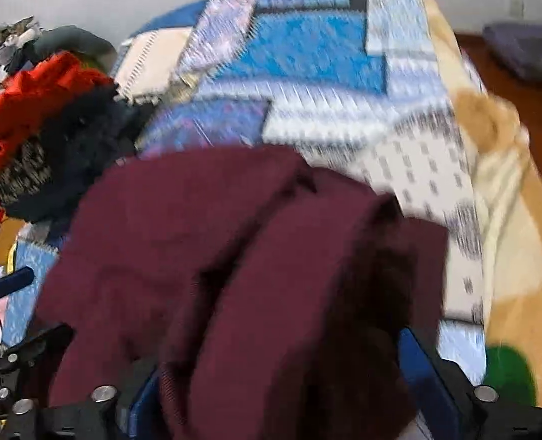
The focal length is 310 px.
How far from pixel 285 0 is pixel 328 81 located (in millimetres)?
312

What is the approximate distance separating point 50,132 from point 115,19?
146.6cm

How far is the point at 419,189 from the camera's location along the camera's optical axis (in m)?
0.210

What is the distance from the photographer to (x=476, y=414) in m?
0.056

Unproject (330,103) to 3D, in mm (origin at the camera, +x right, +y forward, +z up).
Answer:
(72, 367, 149)

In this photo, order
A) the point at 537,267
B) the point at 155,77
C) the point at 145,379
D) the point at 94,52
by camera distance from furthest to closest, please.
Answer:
1. the point at 94,52
2. the point at 155,77
3. the point at 537,267
4. the point at 145,379

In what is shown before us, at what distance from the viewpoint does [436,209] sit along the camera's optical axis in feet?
0.638

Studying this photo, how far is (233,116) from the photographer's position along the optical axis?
38.2cm

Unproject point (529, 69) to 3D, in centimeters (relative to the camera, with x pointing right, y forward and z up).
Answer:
(100.0, 80.4, 64.6)

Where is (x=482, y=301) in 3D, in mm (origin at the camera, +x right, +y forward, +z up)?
(125, 148, -46)

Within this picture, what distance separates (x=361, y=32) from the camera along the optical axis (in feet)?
1.544

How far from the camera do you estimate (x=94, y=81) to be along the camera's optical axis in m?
0.428

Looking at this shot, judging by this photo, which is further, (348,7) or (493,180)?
(348,7)

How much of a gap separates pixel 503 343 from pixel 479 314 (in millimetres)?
30

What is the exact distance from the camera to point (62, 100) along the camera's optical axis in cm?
35.4

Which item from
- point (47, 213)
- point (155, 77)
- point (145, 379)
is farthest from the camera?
point (155, 77)

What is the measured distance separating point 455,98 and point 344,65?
208 millimetres

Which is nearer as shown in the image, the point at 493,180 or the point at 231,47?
the point at 493,180

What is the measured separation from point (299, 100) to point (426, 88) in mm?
179

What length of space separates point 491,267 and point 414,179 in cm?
8.8

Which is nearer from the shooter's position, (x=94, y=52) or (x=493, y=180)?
(x=493, y=180)

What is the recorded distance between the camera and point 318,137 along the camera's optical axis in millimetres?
338

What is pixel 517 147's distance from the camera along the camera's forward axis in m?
0.233
